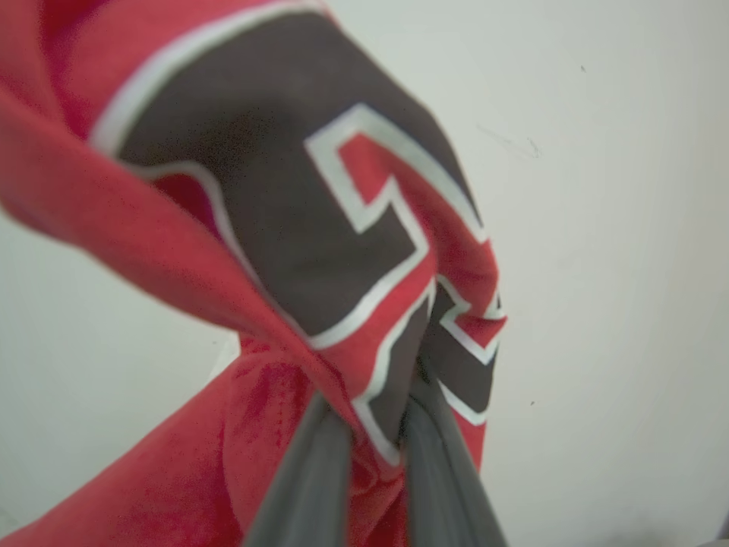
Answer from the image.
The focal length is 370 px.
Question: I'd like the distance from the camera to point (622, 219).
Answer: 37.9 cm.

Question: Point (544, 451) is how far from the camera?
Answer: 42.6 cm.

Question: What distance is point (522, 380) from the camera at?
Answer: 39.2 cm.

